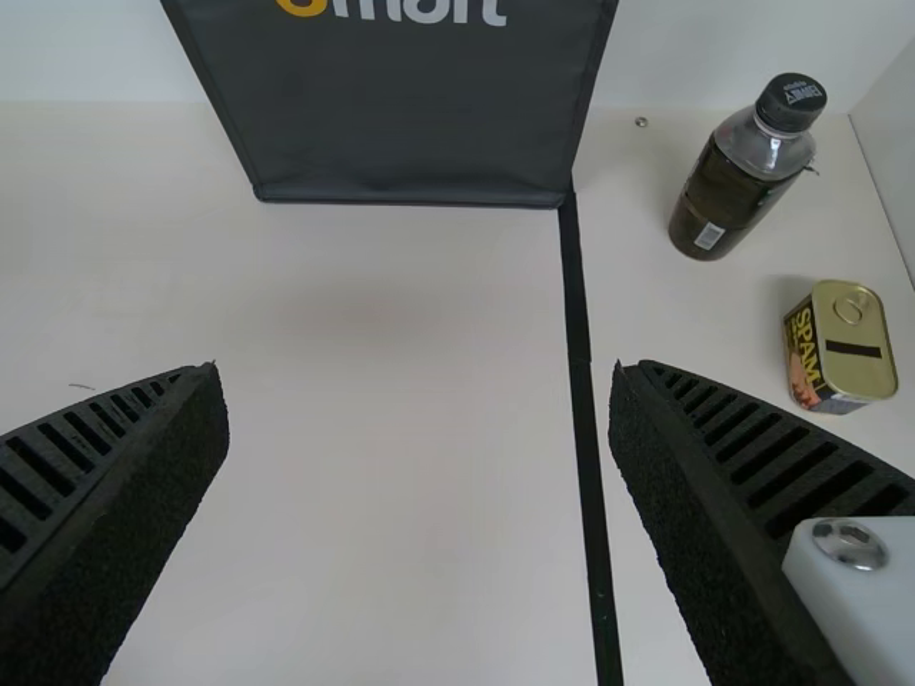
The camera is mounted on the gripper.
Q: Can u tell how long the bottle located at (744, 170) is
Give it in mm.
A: ~164 mm
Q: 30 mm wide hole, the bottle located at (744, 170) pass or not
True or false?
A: false
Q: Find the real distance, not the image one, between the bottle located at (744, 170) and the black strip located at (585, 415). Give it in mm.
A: ~222 mm
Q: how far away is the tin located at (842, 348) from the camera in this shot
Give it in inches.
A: ~17.0 in
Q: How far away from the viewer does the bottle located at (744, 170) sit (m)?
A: ~0.421 m
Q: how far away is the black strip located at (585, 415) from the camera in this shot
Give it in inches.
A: ~17.9 in
